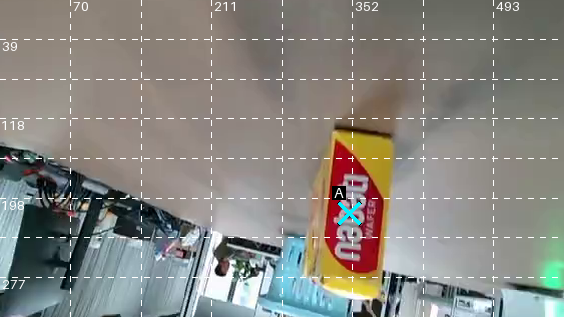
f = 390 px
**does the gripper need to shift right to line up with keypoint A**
yes

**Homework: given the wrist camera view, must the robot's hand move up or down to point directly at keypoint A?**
up

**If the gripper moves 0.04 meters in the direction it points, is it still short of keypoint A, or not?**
yes

